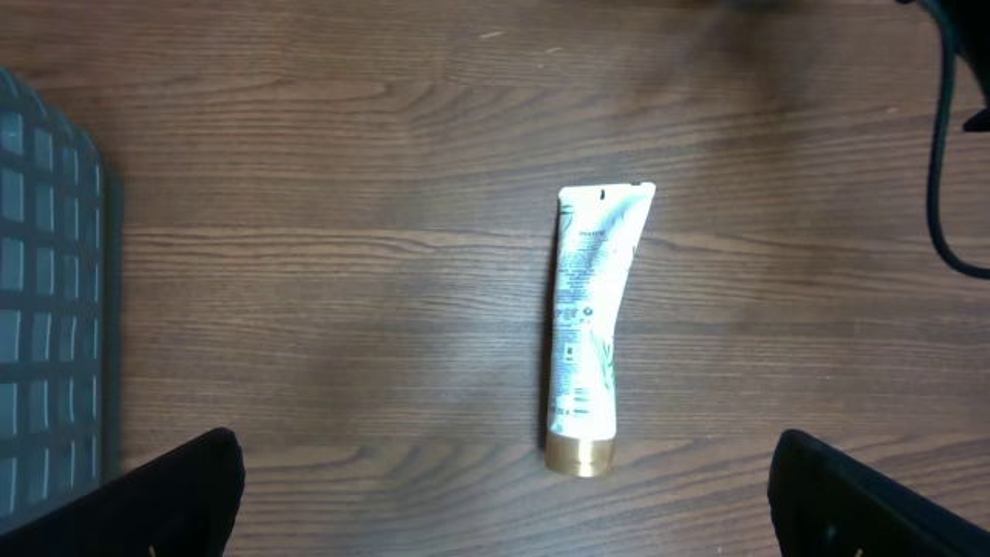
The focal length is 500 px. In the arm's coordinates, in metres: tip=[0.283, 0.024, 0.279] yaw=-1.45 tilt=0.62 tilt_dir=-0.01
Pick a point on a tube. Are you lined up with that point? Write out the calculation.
Tube: at (604, 209)
Going straight down, the gripper lands at: (459, 382)
Gap right in the picture ≈ 0.103 m
Gap up in the picture ≈ 0.128 m
Picture right, in the arm's axes = (cos(yaw), sin(yaw)) = (cos(-1.45), sin(-1.45)) = (0.121, -0.993)
Picture up, in the arm's axes = (-sin(yaw), cos(yaw)) = (0.993, 0.121)
Move = gap right × picture right + gap up × picture up = 0.103 × (0.121, -0.993) + 0.128 × (0.993, 0.121) = (0.140, -0.087) m
Target = tip + move = (0.283, 0.024) + (0.140, -0.087) = (0.423, -0.063) m
Distance to move = √(0.140² + (-0.087)²) = 0.165 m
Lined up (within 0.02 m)? 0.165 ≥ 0.02, so no
